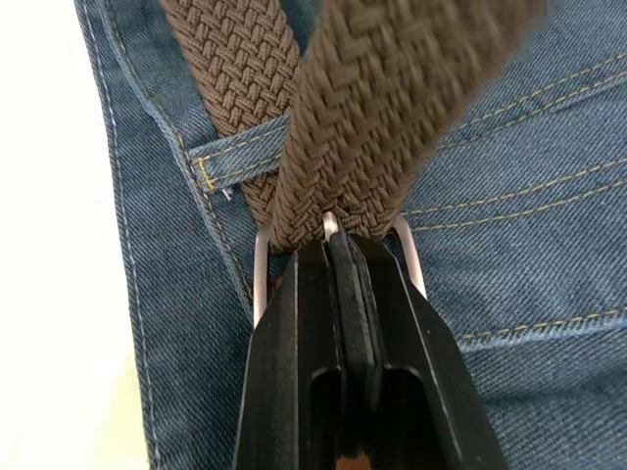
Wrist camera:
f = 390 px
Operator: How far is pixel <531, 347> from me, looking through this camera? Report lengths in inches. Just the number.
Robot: 3.6
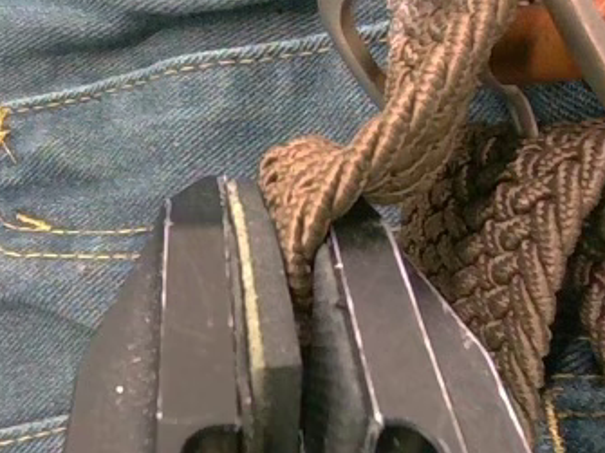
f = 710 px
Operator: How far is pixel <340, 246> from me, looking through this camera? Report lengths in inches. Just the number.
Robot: 3.0
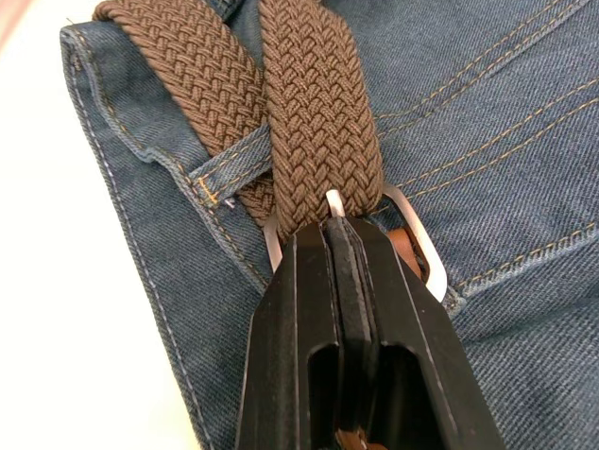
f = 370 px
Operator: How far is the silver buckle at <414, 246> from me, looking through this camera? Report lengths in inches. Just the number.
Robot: 3.8
